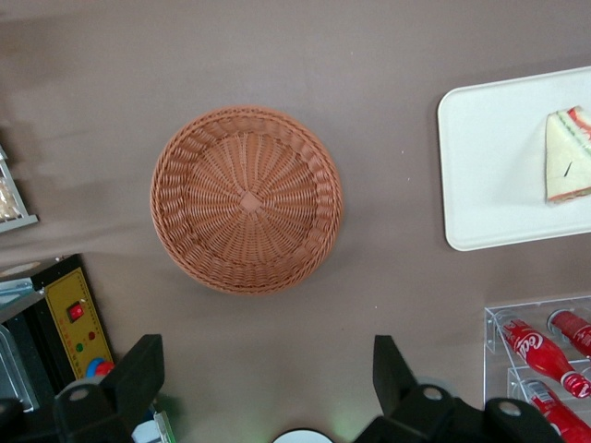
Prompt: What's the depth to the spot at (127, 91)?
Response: Roughly 55.8 cm from the viewpoint.

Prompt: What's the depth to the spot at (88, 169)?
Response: Roughly 58.7 cm from the viewpoint.

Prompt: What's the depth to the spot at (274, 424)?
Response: Roughly 70.1 cm from the viewpoint.

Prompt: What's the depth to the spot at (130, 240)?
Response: Roughly 61.4 cm from the viewpoint.

